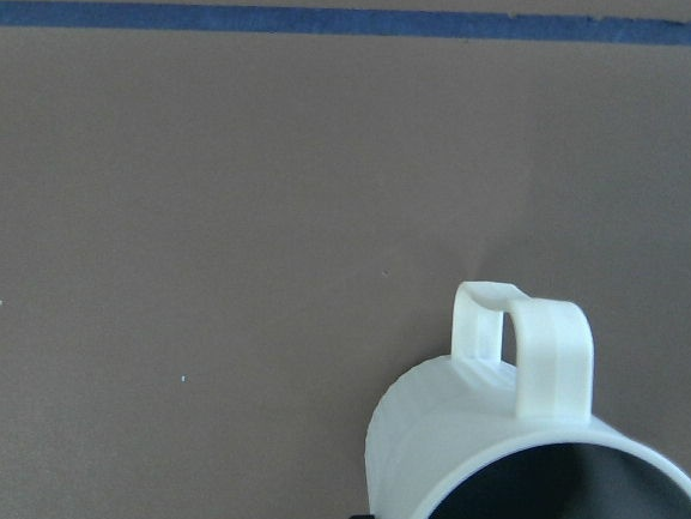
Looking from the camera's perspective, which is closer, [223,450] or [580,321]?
[580,321]

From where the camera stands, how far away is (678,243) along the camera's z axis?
22.0 centimetres

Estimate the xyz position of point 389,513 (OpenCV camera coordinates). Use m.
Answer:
(0.012, 0.070, 0.153)

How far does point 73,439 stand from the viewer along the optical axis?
226mm

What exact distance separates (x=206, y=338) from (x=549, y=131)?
15.8cm

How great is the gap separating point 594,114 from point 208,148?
0.151m

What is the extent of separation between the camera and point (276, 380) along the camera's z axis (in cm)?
22.4

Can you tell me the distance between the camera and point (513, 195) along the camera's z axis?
8.60 inches

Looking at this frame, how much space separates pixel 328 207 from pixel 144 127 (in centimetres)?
7.8

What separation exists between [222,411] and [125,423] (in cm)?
4.0

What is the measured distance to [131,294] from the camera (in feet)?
0.727

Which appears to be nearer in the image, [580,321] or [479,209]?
[580,321]

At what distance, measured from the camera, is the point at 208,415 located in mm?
225

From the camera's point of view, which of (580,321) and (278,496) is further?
(278,496)

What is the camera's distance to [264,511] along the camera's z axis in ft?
0.750

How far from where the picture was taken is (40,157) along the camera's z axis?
21.7cm

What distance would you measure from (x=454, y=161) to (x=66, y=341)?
0.557 feet

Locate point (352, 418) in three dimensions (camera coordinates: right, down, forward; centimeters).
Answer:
(0.3, 6.4, 22.6)

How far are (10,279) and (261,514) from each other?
13.8cm

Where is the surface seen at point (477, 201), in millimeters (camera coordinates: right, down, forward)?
(52, -23, 219)

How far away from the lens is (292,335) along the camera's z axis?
223 mm
